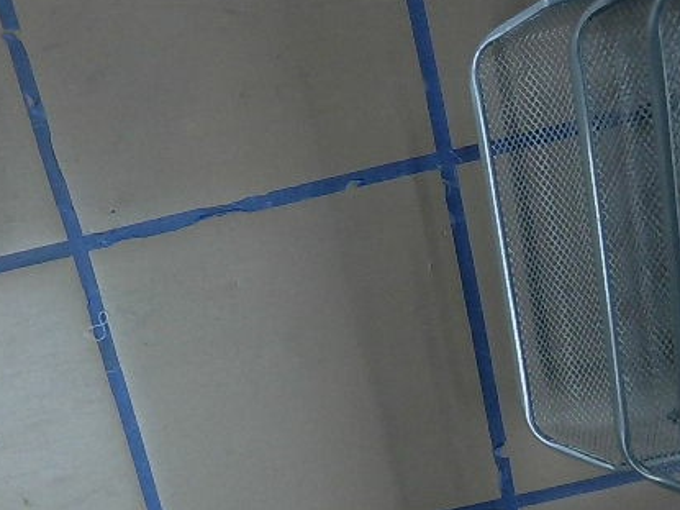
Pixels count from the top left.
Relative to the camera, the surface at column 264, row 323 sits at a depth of 49.3 cm.
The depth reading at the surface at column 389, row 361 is 50.4 cm.
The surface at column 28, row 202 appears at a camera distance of 46.9 cm.
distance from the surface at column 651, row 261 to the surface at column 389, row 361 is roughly 17.8 cm
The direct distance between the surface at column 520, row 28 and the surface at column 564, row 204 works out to 11.1 cm.
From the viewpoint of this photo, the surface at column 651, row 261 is 49.8 cm away.
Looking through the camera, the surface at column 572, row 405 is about 51.7 cm away.
